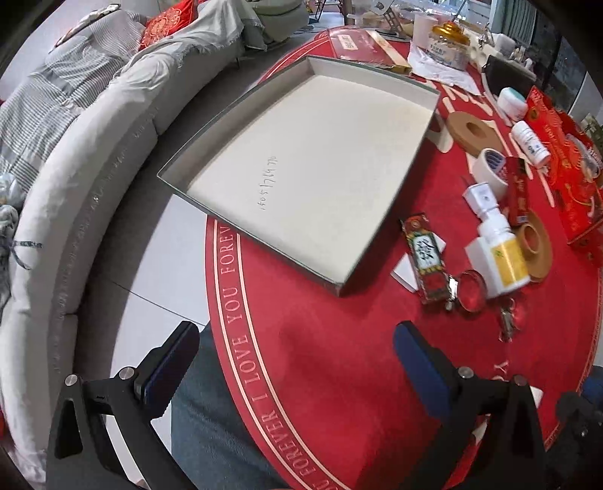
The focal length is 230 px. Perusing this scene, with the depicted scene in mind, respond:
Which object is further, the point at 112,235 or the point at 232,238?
the point at 112,235

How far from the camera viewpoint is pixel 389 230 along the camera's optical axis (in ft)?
0.585

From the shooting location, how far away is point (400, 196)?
0.188m

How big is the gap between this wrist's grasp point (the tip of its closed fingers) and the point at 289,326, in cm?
3.7

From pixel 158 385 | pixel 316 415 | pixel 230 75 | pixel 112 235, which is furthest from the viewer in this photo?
pixel 230 75

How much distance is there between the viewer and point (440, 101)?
0.236 m

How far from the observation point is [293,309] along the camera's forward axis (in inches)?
6.62

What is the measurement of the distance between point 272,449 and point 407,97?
0.403 meters

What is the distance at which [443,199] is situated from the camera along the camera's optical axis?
181 millimetres

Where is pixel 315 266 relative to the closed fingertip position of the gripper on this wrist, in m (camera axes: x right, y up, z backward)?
(0.015, 0.028, -0.045)

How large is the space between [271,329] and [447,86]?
456mm

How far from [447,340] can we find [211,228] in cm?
22.3

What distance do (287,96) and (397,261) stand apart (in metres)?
0.256

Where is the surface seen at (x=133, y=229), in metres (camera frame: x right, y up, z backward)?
(-0.656, 0.114, -0.771)

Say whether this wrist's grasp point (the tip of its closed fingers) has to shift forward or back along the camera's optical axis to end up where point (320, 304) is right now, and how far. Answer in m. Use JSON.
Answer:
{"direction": "forward", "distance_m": 0.036}

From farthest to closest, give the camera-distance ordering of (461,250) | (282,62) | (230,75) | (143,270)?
(230,75) > (143,270) > (282,62) > (461,250)

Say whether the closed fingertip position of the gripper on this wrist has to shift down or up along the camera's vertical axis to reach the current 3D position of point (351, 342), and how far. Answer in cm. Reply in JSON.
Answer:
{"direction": "down", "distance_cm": 2.6}

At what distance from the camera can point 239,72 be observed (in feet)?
3.675

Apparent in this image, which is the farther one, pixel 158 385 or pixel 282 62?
pixel 282 62

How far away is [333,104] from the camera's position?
0.242m

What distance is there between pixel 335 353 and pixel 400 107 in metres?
0.293

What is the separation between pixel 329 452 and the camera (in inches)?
4.96

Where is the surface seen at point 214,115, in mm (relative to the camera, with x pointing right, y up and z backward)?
(-407, 711, -949)

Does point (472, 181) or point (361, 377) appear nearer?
point (361, 377)

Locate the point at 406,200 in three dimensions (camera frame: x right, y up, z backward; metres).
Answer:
(0.099, 0.051, -0.186)

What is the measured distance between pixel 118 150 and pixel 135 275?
45.2 cm

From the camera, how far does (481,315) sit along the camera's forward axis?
5.59 inches
